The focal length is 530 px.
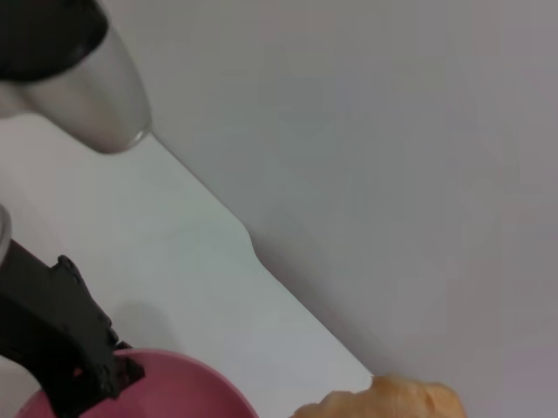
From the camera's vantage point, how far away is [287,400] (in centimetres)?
44.4

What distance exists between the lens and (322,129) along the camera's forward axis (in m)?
0.468

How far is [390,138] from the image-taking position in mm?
429

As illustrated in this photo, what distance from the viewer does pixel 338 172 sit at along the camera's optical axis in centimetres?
47.2

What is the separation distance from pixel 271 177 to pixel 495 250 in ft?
0.729

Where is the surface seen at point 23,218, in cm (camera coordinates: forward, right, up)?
(46.7, -23.0, -0.7)

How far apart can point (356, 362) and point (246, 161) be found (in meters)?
0.227

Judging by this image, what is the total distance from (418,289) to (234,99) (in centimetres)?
25.1

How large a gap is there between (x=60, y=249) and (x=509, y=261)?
36.7 cm

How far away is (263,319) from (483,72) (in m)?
0.284

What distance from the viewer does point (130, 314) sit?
44.2 centimetres

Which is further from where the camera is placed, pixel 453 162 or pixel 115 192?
pixel 115 192

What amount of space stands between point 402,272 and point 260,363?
147mm

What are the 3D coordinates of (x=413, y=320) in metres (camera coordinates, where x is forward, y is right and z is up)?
(0.473, 0.115, -0.098)

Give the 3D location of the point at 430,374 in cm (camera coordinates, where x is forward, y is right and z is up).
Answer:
(48.1, 13.1, -14.8)

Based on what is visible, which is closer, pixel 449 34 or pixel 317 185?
pixel 449 34

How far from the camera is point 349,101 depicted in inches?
17.36

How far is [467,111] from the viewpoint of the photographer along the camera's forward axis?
0.381 meters

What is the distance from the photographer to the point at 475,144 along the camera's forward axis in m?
0.386

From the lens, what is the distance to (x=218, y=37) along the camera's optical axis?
1.668 ft

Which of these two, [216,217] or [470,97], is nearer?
[470,97]
